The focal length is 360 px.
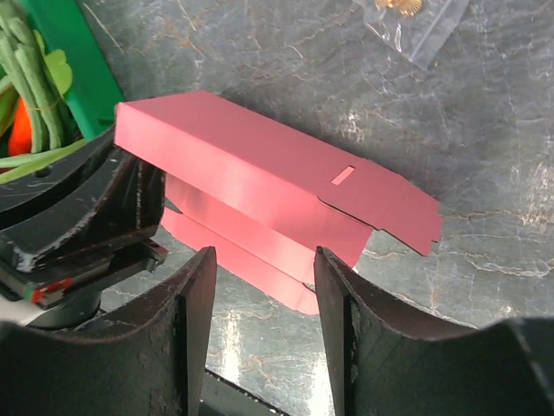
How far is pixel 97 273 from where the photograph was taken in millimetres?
191

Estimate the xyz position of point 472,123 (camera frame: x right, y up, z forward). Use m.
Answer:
(0.105, 0.046, 0.194)

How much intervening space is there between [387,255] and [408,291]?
27mm

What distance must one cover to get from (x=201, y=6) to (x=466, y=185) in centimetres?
22.3

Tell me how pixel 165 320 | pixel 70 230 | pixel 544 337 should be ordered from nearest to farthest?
pixel 544 337, pixel 165 320, pixel 70 230

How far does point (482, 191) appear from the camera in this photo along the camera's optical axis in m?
0.198

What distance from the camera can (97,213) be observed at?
7.31 inches

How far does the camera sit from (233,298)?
311 millimetres

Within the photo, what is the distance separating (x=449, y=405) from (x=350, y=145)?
195mm

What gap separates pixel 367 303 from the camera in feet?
0.288

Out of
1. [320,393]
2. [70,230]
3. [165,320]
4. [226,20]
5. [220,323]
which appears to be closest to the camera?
[165,320]

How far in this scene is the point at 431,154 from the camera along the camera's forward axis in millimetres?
207

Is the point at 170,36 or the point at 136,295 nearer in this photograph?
the point at 170,36

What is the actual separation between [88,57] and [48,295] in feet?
0.777

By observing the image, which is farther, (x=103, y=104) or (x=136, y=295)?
(x=136, y=295)

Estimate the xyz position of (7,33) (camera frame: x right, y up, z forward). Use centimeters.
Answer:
(-20.0, 13.0, 26.1)

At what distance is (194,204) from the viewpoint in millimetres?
239

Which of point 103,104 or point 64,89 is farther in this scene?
point 103,104

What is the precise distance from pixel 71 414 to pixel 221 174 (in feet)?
0.452

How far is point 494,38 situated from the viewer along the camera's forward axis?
0.182 m

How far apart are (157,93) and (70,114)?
9.5 cm

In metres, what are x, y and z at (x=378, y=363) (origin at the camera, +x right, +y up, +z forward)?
(0.019, -0.029, 0.066)

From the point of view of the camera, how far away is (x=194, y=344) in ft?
0.343
